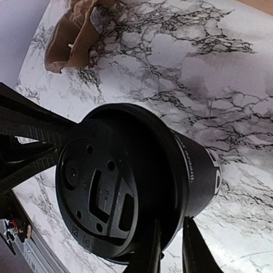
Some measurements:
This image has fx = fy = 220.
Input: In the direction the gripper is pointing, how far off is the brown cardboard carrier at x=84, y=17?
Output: about 27.1 cm
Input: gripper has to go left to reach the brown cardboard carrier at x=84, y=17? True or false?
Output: true
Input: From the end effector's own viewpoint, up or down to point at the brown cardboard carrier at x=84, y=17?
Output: up
